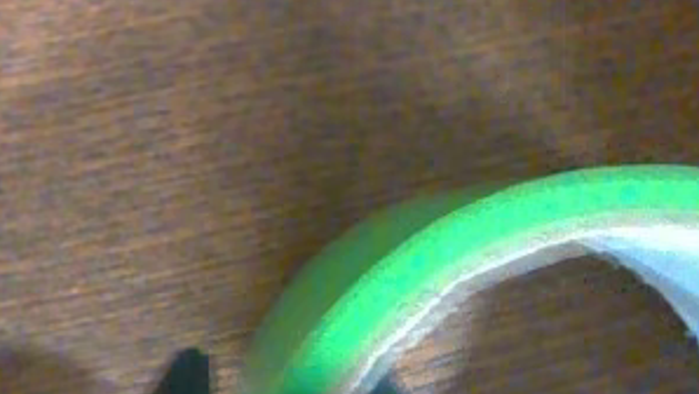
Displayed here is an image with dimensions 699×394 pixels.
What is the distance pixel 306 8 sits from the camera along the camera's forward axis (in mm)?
128

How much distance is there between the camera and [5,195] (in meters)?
0.12

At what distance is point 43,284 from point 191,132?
34 mm

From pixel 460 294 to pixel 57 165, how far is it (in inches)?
2.74

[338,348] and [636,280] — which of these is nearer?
[338,348]

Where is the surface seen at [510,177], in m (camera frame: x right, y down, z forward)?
(0.027, -0.004, 0.131)

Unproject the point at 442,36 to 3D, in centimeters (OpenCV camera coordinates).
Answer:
(1.6, -2.8, 13.0)

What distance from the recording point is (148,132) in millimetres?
124

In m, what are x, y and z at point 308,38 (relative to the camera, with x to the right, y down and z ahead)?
(-0.007, -0.027, 0.128)

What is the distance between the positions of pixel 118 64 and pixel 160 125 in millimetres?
13

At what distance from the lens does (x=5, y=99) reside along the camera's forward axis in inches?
4.79

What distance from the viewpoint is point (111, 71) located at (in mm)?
124

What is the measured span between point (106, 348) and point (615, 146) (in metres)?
0.09

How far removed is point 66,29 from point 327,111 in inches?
1.82

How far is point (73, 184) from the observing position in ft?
0.40

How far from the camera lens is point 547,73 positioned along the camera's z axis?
13.2 centimetres

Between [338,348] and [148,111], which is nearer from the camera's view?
[338,348]

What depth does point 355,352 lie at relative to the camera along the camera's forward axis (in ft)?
0.28

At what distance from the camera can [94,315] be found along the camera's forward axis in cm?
12.2

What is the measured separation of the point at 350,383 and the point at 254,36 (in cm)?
6.5
